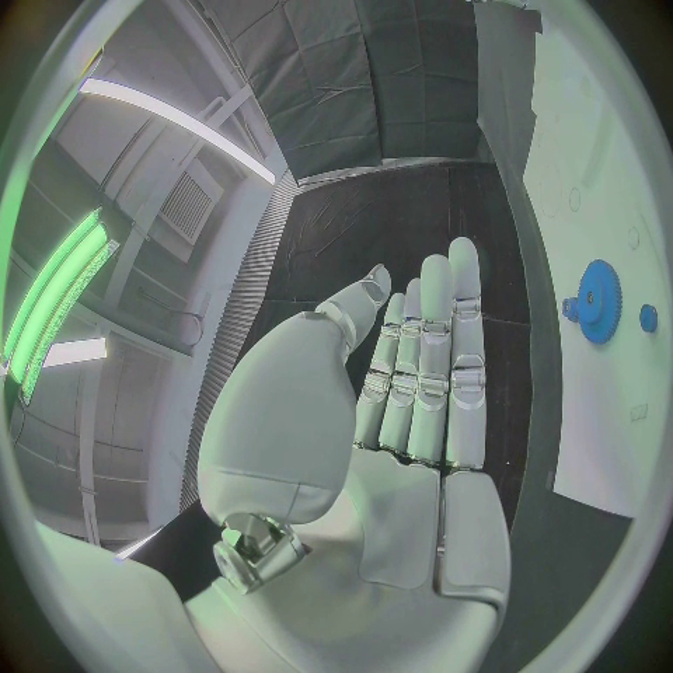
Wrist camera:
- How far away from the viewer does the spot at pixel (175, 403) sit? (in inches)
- 50.2 in
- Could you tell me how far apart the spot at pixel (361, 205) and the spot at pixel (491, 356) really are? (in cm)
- 87.8 cm
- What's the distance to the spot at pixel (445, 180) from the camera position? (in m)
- 0.766 m
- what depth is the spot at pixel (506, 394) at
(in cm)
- 49.7 cm
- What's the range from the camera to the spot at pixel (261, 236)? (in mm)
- 1393 mm
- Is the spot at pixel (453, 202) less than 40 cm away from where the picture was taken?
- no
